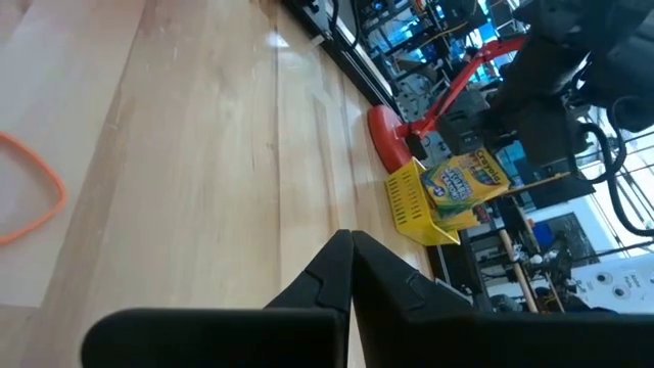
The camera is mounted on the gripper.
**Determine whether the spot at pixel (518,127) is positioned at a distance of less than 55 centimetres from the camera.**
Yes

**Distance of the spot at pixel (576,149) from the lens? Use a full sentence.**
The spot at pixel (576,149) has a depth from the camera of 33.8 centimetres.

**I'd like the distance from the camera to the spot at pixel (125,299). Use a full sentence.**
From the lens, the spot at pixel (125,299) is about 15.2 centimetres away.

